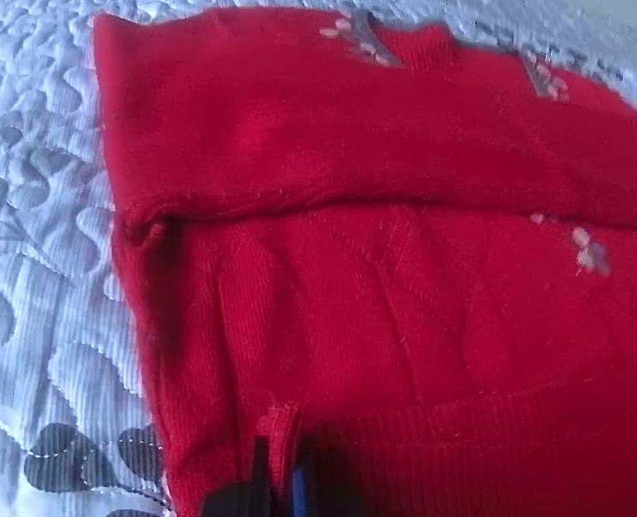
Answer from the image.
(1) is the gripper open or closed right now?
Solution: closed, pinching some fabric
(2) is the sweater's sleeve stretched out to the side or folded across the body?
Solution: the sleeve is folded across the body of the sweater.
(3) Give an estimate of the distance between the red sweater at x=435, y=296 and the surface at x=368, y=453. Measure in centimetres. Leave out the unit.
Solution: 7
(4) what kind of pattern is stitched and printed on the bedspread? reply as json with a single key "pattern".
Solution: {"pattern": "swirly vines and leaves"}
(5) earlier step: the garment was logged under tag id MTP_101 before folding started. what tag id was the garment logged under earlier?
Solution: MTP_101
